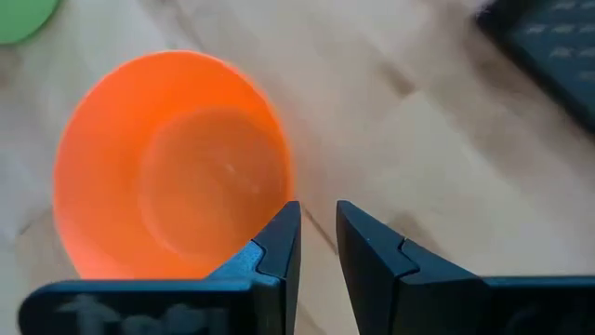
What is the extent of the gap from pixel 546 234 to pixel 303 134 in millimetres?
125

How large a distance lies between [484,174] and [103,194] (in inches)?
7.63

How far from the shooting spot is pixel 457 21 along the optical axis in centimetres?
15.0

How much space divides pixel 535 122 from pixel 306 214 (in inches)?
4.70

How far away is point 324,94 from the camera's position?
0.164 m

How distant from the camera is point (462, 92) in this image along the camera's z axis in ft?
0.487

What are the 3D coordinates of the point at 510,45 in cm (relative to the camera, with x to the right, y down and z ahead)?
(10.1, -5.7, 14.0)

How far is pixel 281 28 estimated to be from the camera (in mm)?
171

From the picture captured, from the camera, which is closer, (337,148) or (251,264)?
(251,264)

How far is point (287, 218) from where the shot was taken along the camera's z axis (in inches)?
3.50

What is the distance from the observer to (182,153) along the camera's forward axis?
17.6cm

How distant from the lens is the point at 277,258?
6.6 centimetres

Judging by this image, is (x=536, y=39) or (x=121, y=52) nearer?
(x=536, y=39)

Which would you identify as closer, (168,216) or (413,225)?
(413,225)

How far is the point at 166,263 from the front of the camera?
168 mm

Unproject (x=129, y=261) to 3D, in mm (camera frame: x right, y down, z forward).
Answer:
(-88, 50, 157)

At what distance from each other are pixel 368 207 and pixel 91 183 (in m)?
0.143
